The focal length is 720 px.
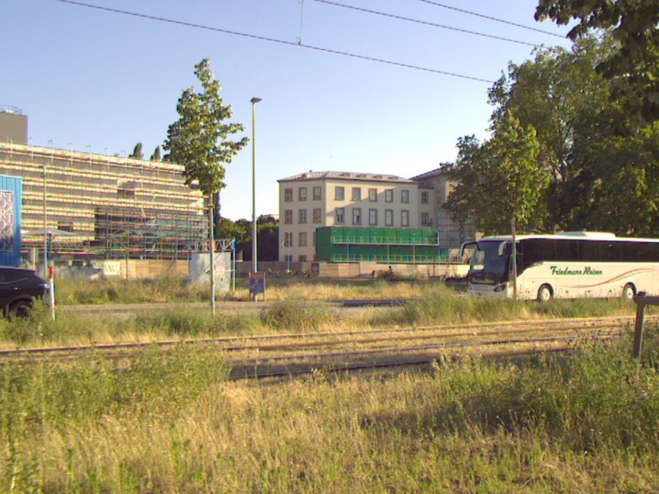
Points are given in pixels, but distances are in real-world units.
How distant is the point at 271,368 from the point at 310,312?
7.66 meters

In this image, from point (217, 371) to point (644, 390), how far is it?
4.08 metres

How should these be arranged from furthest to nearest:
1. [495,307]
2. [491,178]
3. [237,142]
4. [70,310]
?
[491,178], [495,307], [237,142], [70,310]

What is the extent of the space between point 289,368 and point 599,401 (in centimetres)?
410

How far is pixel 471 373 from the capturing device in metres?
7.73

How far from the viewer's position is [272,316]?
52.8 ft

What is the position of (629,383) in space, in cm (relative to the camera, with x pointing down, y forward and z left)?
(126, 699, -287)

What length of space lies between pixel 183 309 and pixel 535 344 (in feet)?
23.2

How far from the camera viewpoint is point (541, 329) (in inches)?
593

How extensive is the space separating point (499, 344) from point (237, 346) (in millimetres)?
4408

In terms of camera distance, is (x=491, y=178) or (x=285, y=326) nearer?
(x=285, y=326)

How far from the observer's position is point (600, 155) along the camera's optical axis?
51.7 metres

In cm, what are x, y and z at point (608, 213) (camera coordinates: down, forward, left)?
(-219, 4945, -1888)

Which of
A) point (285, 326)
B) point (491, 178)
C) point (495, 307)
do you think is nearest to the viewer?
point (285, 326)

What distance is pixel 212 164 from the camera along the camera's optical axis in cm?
1711

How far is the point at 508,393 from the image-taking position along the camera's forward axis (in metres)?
6.67

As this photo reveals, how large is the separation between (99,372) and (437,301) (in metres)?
13.2

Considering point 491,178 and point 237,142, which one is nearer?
point 237,142

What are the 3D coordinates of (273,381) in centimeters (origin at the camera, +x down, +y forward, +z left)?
(150, 841, 66)

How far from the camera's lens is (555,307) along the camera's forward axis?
20.2 m

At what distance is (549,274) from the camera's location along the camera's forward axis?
35.1 m

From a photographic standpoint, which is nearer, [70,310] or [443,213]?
[70,310]

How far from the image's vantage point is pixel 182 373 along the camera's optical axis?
675 cm
